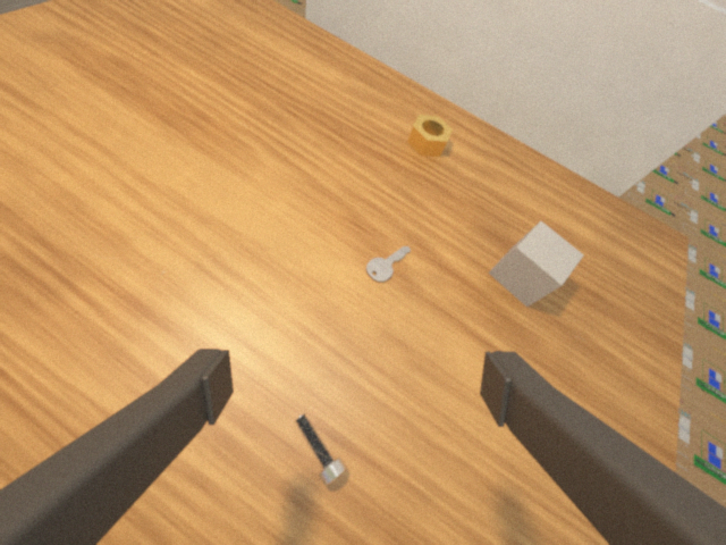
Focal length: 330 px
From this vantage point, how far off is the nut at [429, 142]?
331 millimeters
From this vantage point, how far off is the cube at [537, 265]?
249 millimeters
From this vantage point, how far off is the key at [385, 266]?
268 millimeters
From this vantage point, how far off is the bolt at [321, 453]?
190 millimeters
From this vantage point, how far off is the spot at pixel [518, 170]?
366 millimeters
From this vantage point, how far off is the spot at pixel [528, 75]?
565 millimeters
